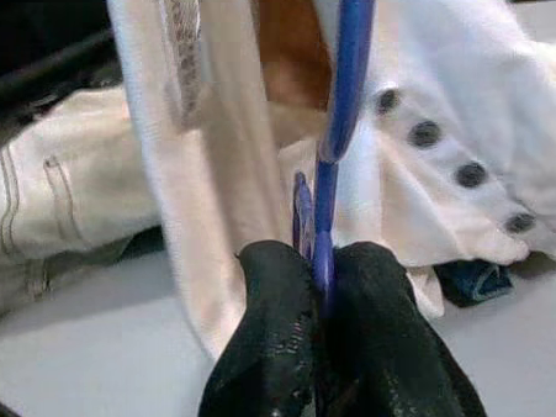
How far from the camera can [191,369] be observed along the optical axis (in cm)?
27.5

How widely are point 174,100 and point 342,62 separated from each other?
0.109 m

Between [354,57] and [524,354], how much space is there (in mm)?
218

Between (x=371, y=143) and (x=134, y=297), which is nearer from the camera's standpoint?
(x=371, y=143)

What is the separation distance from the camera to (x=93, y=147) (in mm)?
411

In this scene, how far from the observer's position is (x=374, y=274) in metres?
0.082

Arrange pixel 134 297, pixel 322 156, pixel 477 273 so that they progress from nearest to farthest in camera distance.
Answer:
pixel 322 156 < pixel 477 273 < pixel 134 297

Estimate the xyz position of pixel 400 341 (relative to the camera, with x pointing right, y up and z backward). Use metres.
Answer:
(0.016, -0.018, -0.066)

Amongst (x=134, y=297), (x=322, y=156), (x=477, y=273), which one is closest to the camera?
(x=322, y=156)

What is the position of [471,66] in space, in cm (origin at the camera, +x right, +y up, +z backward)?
(7.2, 5.3, -18.2)

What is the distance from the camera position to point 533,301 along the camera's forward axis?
255mm

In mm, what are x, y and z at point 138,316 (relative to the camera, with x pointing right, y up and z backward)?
(-91, -71, -321)

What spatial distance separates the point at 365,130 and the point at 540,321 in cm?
14.3

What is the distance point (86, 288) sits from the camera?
0.359m

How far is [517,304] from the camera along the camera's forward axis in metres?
0.256

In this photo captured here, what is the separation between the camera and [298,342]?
0.065m

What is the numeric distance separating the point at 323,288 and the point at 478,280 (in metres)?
0.181

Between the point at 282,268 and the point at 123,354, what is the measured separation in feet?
0.812

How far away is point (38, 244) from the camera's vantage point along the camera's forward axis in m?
0.341

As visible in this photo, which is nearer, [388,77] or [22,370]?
[388,77]

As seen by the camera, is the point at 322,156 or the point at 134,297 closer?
the point at 322,156

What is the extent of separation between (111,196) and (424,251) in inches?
9.07

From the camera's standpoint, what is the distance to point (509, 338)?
240 millimetres
